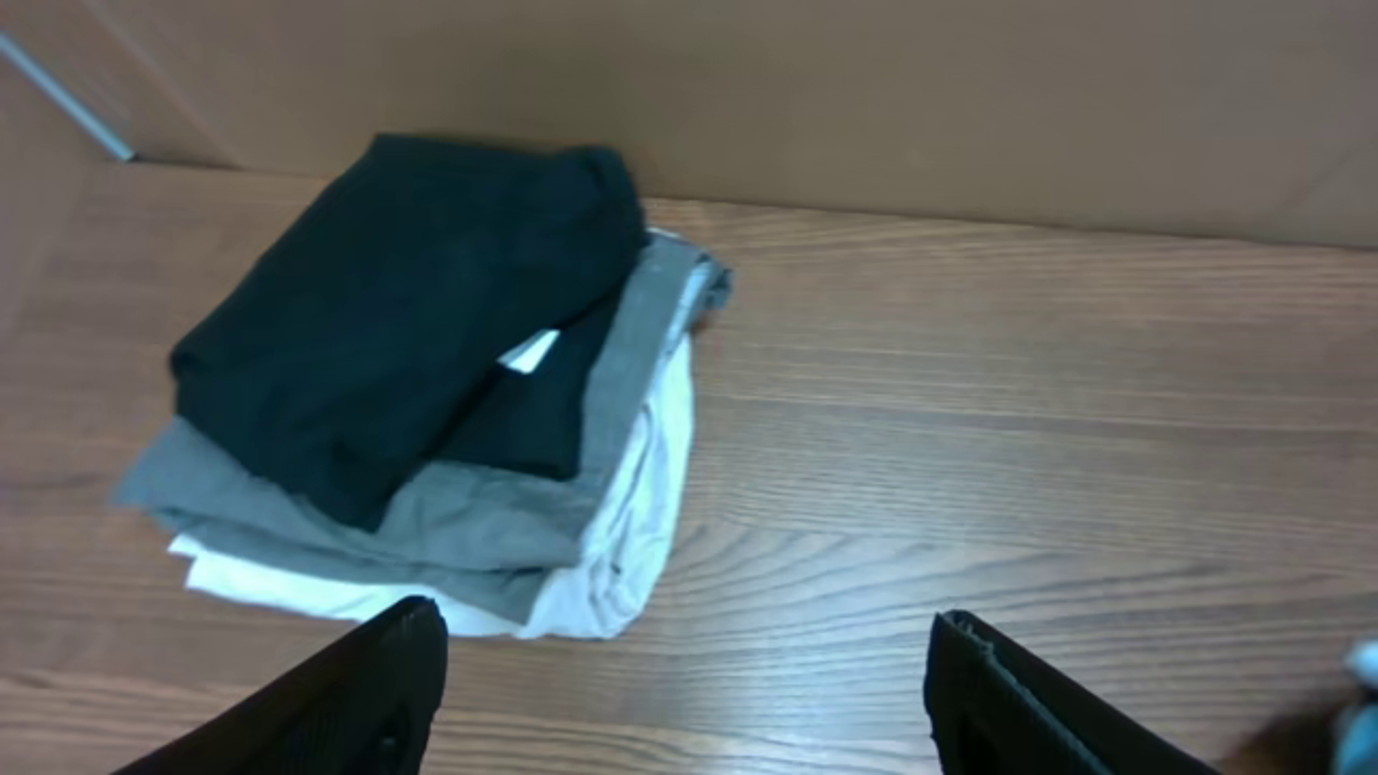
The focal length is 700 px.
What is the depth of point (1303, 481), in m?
0.472
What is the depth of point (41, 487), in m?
0.457
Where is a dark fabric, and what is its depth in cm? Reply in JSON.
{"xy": [461, 248], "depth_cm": 35.6}
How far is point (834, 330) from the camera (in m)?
0.511
